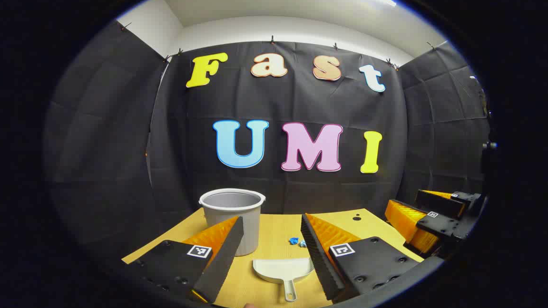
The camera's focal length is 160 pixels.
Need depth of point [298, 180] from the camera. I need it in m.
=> 0.825 m
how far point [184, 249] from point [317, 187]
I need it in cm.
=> 83.7 cm
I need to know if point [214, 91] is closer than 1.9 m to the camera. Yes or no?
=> yes
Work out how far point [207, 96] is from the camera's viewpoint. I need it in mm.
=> 831 mm
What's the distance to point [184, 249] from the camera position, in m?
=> 0.060 m
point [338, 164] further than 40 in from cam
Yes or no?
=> no
